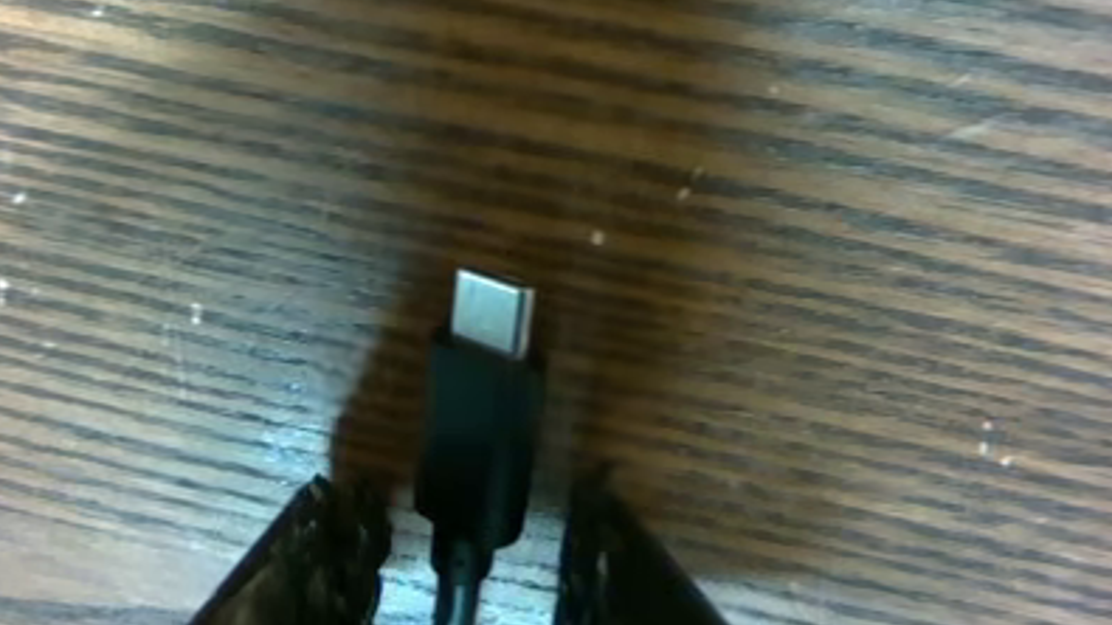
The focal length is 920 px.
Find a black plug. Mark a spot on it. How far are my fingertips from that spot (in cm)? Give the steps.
Where the fingertips would meet: at (477, 534), depth ≈ 9.5 cm
Black plug: at (482, 409), depth ≈ 9.1 cm
Ahead = object depth − fingertip depth = 9.1 − 9.5 = -0.4 cm
Right of the fingertips ≈ 0.1 cm
Down from the fingertips ≈ -1.4 cm
Distance = √(ahead² + right² + down²) = √((-0.4)² + 0.1² + (-1.4)²) = 1.5 cm
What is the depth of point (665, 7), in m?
0.08
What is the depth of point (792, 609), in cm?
9.6
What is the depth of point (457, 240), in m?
0.09
